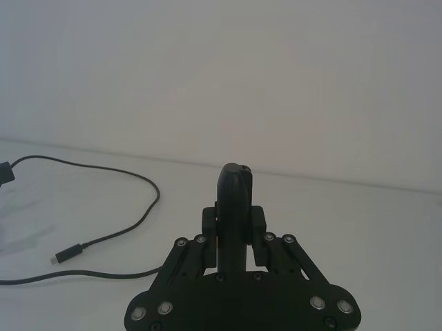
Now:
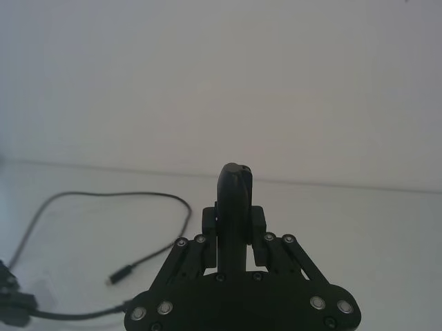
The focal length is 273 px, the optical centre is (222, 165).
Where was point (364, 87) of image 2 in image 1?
[344, 82]
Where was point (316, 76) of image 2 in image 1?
[299, 67]
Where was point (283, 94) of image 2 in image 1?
[265, 82]
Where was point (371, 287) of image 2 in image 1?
[338, 274]
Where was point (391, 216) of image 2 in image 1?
[361, 209]
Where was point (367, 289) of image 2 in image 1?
[334, 277]
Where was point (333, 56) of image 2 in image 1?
[318, 48]
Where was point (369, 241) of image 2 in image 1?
[339, 231]
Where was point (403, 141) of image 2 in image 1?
[377, 137]
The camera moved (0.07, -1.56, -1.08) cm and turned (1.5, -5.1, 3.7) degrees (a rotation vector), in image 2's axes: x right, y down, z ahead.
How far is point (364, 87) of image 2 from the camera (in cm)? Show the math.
Match in image 1: (344, 82)
Lens distortion: small
Corrected for the turn = (344, 82) rotated by (-1.5, 5.1, -3.7) degrees = (368, 78)
Shift in y = 78 - 87 = -9 px, too small to triangulate
Estimated depth ≈ 50.4 cm
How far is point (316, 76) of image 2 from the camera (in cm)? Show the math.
Match in image 1: (299, 67)
Lens distortion: small
Corrected for the turn = (299, 67) rotated by (-1.5, 5.1, -3.7) degrees = (319, 67)
Shift in y = 67 - 76 = -9 px, too small to triangulate
Estimated depth ≈ 51.8 cm
